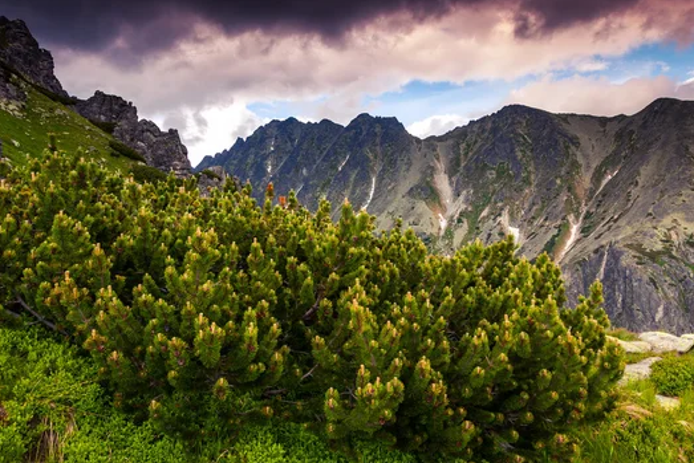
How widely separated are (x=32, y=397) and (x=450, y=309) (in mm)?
7667

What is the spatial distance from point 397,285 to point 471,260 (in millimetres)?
1989

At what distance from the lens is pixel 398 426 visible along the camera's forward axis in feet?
24.7

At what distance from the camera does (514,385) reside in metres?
7.41

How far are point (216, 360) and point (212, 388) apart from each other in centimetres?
69

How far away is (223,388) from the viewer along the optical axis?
624 cm

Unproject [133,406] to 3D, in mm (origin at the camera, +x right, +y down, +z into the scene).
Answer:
(-3839, 3141, 7115)

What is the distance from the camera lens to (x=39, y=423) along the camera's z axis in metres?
6.63

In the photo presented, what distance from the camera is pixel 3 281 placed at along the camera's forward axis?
24.4ft

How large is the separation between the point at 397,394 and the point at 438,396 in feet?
3.15

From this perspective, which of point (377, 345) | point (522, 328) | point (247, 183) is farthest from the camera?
point (247, 183)

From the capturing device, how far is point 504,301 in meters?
8.70

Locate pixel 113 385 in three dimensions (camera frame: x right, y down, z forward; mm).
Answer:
(-4191, 2758, 7079)

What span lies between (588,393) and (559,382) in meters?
1.31

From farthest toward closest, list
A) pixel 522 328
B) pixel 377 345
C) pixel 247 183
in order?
1. pixel 247 183
2. pixel 522 328
3. pixel 377 345

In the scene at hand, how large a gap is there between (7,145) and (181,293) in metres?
61.8

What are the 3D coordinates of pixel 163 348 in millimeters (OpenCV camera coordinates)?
(-2818, 1793, 6086)

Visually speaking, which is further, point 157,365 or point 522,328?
point 522,328

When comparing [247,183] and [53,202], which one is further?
[247,183]

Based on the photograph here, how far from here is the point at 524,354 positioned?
23.8 feet

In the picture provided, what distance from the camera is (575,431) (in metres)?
9.38

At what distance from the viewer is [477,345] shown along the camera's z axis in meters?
6.83

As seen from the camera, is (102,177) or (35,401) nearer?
(35,401)
